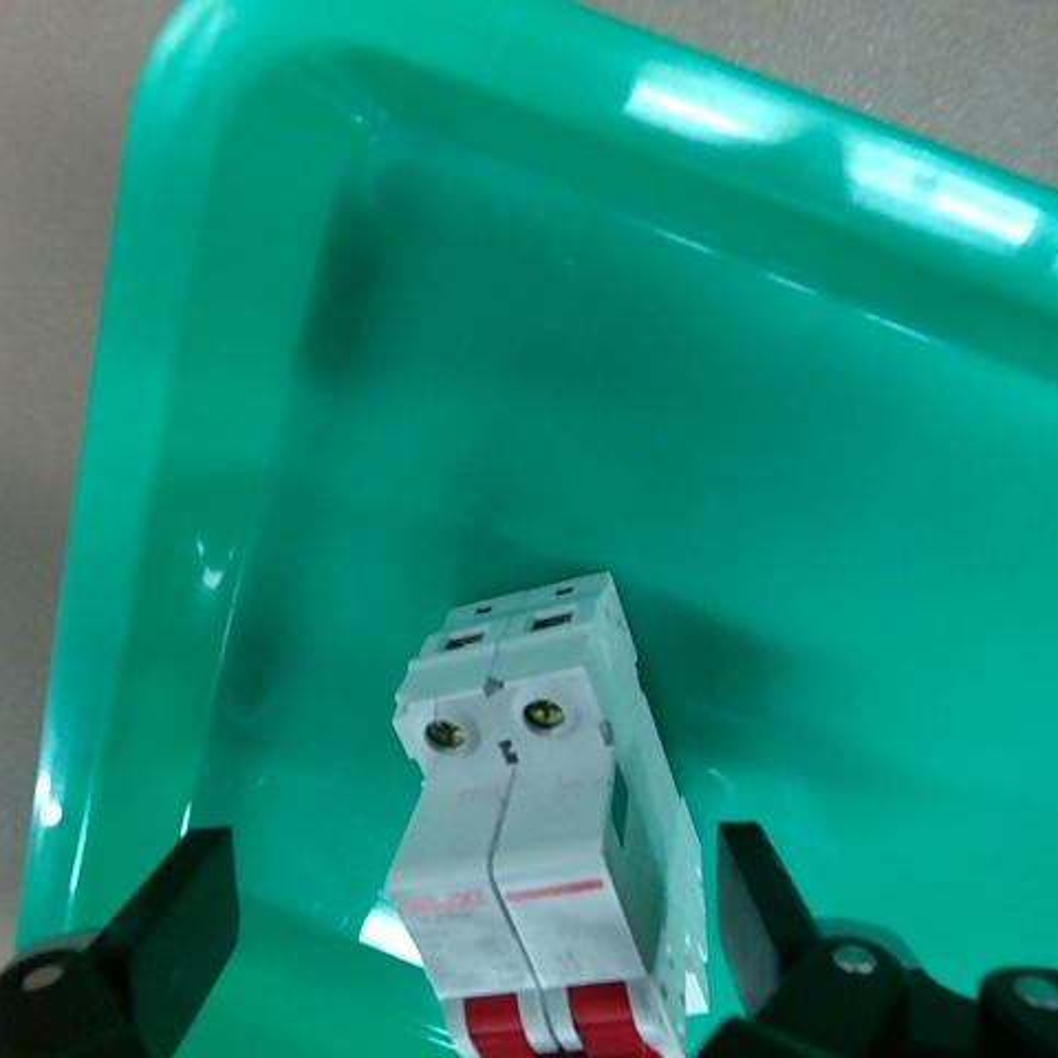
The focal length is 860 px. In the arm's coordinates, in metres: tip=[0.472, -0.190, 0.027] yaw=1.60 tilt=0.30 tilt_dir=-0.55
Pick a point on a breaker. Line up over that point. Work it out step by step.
Breaker: pixel (543, 887)
Going straight down, the gripper lands at: (476, 842)
Error right in the image ~ 0.018 m
Error up in the image ~ 0.020 m (measured in the arm's xy plane; from this camera angle, the point appears below the landing spot)
Image right, in the arm's axes = (cos(yaw), sin(yaw)) = (cos(1.60), sin(1.60)) = (-0.029, 1.000)
Image up, in the arm's axes = (-sin(yaw), cos(yaw)) = (-1.000, -0.029)
Move = error right * image right + error up * image up = 0.018 * (-0.029, 1.000) + 0.020 * (-1.000, -0.029) = (-0.021, 0.017) m
New position = tip + move = (0.472, -0.190) + (-0.021, 0.017) = (0.451, -0.173) m
Distance to move = sqrt((-0.021)**2 + 0.017**2) = 0.027 m
Lined up before the move (within 0.02 m)? 0.027 >= 0.02, so no
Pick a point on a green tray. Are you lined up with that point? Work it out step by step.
Green tray: pixel (499, 296)
Going straight down, the gripper lands at: (476, 842)
Error right in the image ~ 0.001 m
Error up in the image ~ 0.099 m
Image right, in the arm's axes = (cos(yaw), sin(yaw)) = (cos(1.60), sin(1.60)) = (-0.029, 1.000)
Image up, in the arm's axes = (-sin(yaw), cos(yaw)) = (-1.000, -0.029)
Move = error right * image right + error up * image up = 0.001 * (-0.029, 1.000) + 0.099 * (-1.000, -0.029) = (-0.099, -0.002) m
New position = tip + move = (0.472, -0.190) + (-0.099, -0.002) = (0.373, -0.192) m
Distance to move = sqrt((-0.099)**2 + (-0.002)**2) = 0.099 m
Lined up (within 0.02 m)? 0.099 >= 0.02, so no
